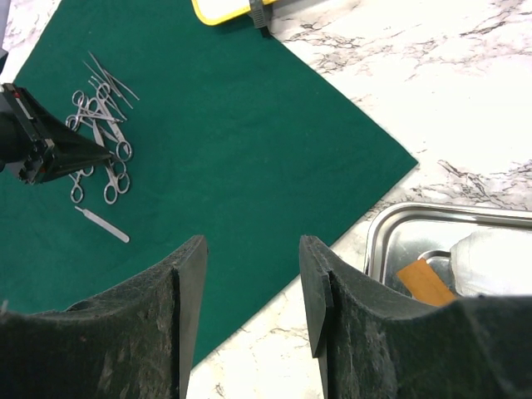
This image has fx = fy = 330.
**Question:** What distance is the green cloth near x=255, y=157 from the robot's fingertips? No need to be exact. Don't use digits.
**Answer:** two hundred three millimetres

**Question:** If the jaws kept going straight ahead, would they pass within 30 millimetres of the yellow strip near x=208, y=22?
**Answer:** nope

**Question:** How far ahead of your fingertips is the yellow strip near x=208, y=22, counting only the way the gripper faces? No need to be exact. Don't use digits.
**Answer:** three hundred two millimetres

